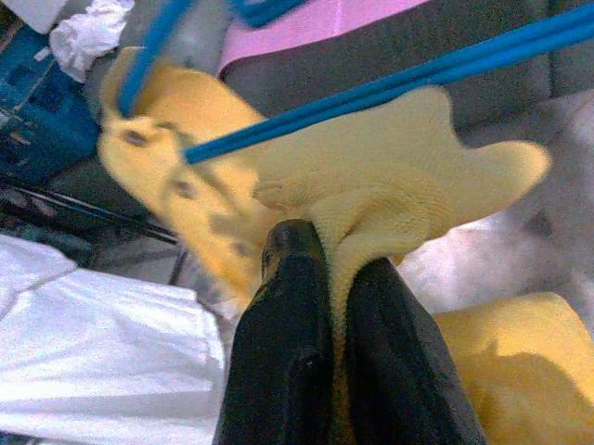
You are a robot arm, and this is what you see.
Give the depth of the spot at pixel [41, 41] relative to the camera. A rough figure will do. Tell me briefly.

About 0.92 m from the camera.

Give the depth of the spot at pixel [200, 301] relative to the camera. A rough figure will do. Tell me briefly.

About 1.14 m from the camera.

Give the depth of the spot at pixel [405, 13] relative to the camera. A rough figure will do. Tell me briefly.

About 0.52 m from the camera.

